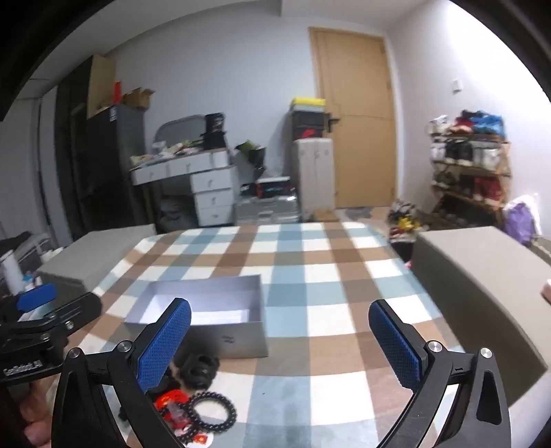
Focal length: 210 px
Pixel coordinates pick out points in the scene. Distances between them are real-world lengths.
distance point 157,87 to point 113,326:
2.486 metres
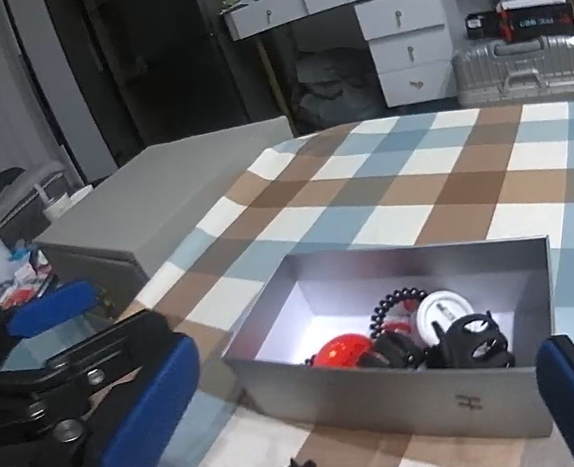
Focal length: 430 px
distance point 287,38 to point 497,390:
2.206 metres
